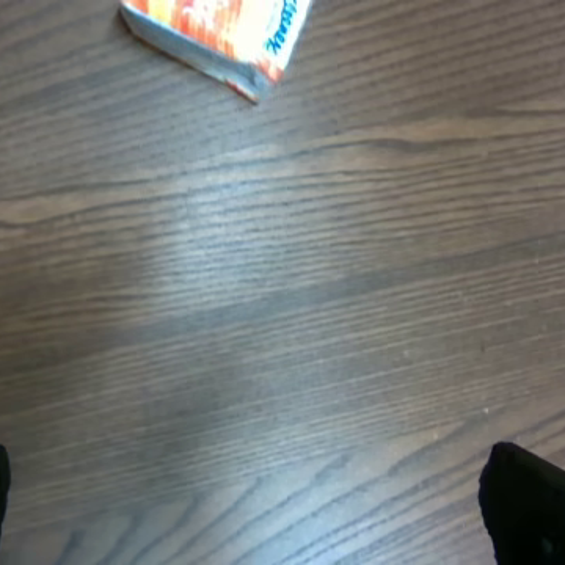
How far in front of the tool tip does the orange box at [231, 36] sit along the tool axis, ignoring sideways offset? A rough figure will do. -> 169 millimeters
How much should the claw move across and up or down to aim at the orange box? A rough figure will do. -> 3 millimeters to the left, 72 millimeters up
